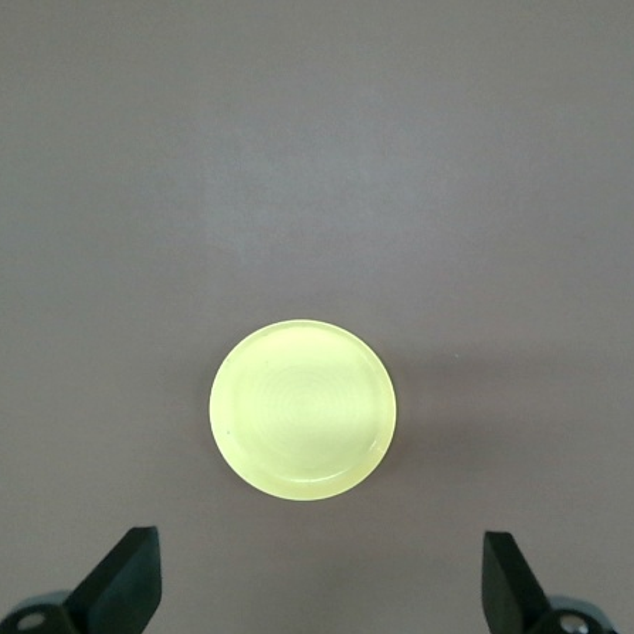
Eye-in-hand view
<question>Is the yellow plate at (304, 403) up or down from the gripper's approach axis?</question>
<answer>Down</answer>
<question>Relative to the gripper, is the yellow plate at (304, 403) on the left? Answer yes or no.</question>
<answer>Yes</answer>
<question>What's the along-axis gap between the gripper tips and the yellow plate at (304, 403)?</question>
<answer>39.2 centimeters</answer>
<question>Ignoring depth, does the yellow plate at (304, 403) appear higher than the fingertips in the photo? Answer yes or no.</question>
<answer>Yes</answer>
